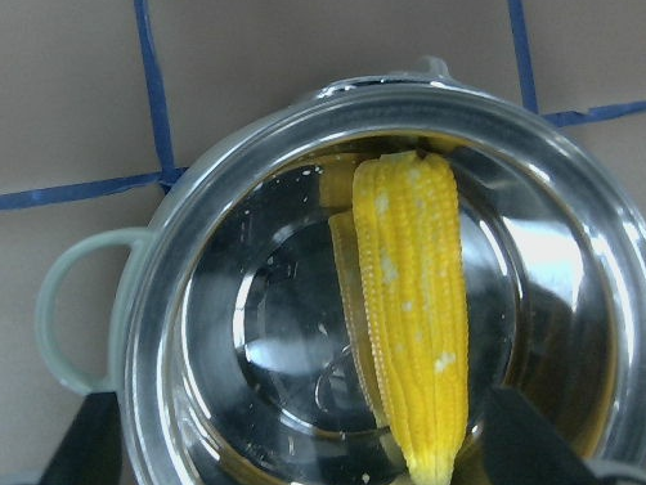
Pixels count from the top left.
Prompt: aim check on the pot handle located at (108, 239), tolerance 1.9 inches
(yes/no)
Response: no

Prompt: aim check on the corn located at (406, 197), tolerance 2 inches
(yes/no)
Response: no

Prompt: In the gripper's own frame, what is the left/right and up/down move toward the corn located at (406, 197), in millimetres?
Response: It's 59 millimetres right and 41 millimetres up.

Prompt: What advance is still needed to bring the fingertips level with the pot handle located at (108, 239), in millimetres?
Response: 83 millimetres ahead.

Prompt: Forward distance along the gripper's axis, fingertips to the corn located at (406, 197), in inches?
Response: 4.8 inches ahead.

